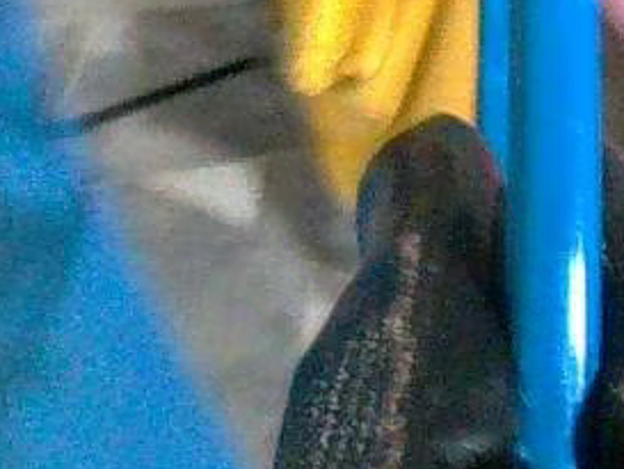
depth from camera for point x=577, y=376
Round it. 6 centimetres
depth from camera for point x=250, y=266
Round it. 99 centimetres
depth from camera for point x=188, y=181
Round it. 106 centimetres
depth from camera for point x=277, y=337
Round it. 94 centimetres
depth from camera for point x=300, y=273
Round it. 98 centimetres
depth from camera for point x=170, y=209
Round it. 104 centimetres
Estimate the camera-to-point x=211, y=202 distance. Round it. 104 centimetres
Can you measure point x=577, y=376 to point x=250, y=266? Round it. 93 centimetres
